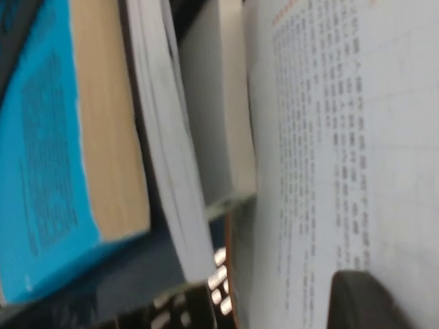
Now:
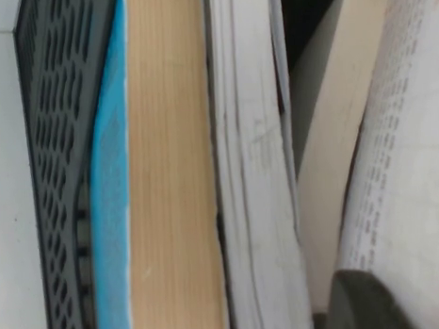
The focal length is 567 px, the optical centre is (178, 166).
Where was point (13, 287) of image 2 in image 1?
out of view
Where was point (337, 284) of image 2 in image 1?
on the gripper
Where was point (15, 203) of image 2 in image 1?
out of view
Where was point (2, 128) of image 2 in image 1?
out of view
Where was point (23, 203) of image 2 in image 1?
out of view
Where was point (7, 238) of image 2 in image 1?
out of view
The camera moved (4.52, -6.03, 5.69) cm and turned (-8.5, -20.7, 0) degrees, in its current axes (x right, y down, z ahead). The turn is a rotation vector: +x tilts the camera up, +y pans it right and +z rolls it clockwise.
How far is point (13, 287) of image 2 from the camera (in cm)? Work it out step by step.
Same point in image 1: out of view, so can't triangulate
Estimated depth: about 36.9 cm
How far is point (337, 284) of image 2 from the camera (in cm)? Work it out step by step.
Same point in image 1: it moves with the camera, so can't triangulate
Estimated depth: about 10.7 cm
